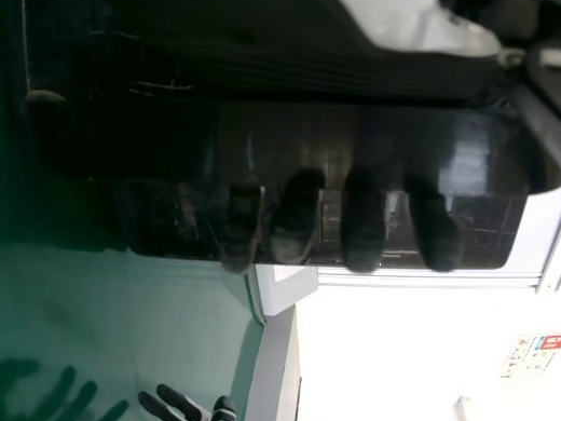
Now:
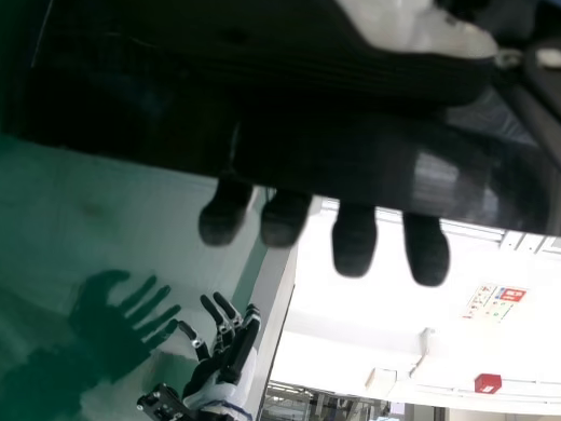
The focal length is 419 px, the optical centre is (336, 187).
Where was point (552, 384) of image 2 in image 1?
out of view
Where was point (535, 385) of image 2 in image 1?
out of view
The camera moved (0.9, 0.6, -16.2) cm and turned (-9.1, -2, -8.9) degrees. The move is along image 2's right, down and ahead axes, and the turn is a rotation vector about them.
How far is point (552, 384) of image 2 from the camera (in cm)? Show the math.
In image 1: out of view, so can't triangulate
Depth ≈ 120.0 cm
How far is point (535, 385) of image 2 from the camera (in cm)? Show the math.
In image 1: out of view, so can't triangulate
Depth ≈ 119.2 cm
